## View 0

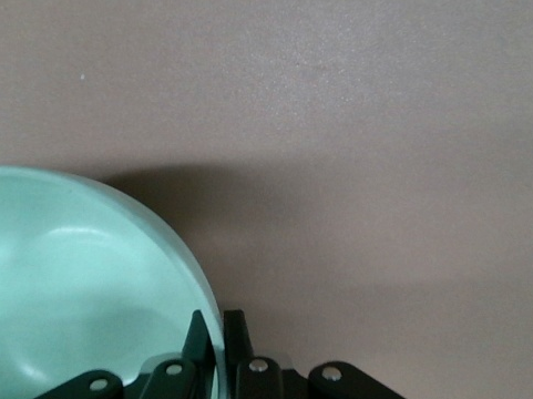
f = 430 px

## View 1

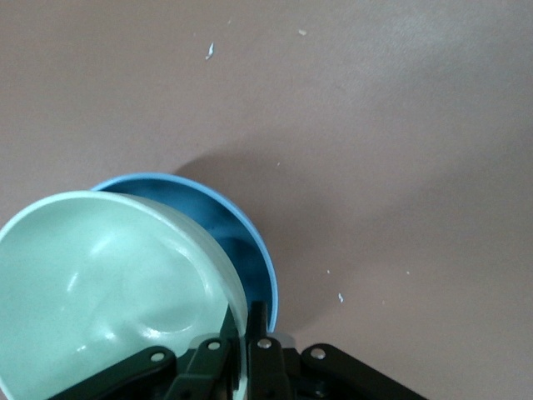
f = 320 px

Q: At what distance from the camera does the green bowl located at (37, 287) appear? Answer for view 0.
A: 18 cm
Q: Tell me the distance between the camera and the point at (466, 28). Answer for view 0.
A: 18 cm
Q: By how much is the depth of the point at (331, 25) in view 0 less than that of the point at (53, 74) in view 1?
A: 4 cm
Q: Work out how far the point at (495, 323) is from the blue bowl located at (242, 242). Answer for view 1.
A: 18 cm
